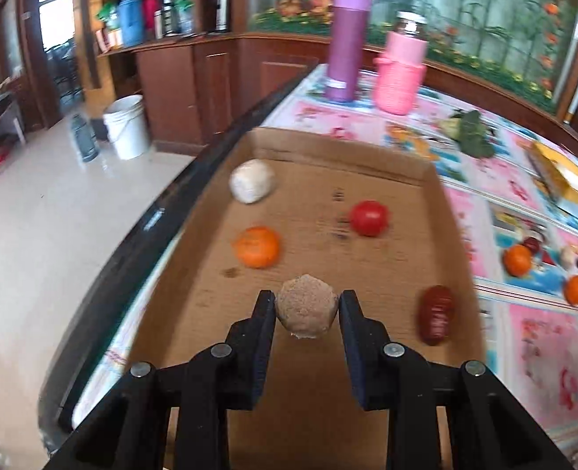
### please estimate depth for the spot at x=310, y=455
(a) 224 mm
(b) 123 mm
(b)

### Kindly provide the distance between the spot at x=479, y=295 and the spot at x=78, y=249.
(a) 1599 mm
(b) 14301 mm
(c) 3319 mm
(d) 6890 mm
(a)

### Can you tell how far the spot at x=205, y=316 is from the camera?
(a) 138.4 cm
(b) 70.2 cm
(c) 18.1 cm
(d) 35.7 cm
(c)

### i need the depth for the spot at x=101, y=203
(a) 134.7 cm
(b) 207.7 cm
(a)

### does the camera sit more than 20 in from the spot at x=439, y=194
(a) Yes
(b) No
(b)

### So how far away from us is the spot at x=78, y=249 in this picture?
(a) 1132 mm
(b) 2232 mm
(a)

